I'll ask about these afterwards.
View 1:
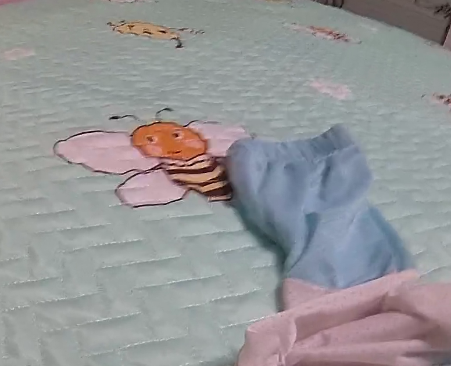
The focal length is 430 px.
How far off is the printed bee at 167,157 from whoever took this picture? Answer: Roughly 27.8 cm.
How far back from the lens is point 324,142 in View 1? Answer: Roughly 28.7 cm.
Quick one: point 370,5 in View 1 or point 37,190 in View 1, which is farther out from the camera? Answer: Point 370,5 in View 1.
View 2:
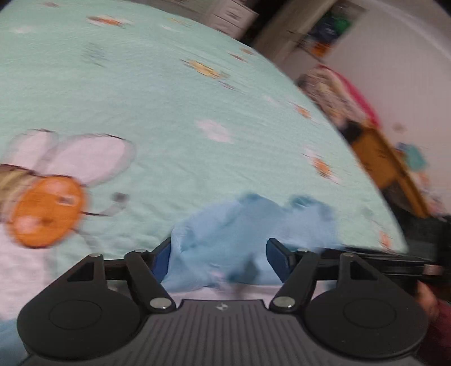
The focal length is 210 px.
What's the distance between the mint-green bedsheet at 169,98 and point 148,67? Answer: Roughly 8.9 cm.
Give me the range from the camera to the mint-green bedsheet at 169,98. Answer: Roughly 24.4 cm.
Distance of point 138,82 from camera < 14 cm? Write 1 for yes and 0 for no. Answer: 0
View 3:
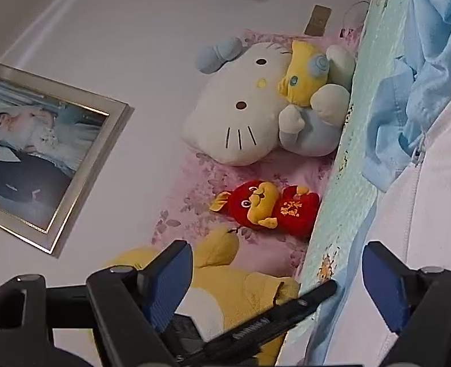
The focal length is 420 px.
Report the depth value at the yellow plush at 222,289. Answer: Roughly 102.3 cm.
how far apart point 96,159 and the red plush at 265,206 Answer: Roughly 82.9 cm.
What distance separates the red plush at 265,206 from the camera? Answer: Roughly 125.2 cm.
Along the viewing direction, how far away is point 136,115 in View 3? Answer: Roughly 181.8 cm.
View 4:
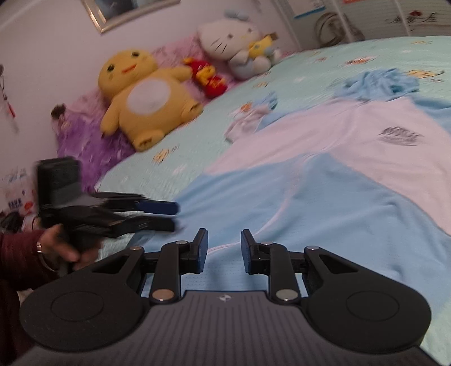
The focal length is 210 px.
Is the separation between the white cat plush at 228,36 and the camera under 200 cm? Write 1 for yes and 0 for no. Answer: 1
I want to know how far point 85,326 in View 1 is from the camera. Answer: Roughly 16.1 cm.
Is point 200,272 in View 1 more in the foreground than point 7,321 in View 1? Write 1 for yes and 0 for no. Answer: 0
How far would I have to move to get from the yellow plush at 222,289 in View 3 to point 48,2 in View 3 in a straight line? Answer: Roughly 203.7 cm.
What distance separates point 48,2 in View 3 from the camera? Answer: Roughly 219.7 cm.
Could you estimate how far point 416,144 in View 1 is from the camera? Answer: Roughly 38.6 cm.
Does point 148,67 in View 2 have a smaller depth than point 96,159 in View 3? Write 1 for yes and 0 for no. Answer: 1
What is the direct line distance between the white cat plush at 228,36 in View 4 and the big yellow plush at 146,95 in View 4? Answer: Roughly 71.4 cm.
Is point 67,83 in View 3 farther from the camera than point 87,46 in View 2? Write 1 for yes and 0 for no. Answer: 1
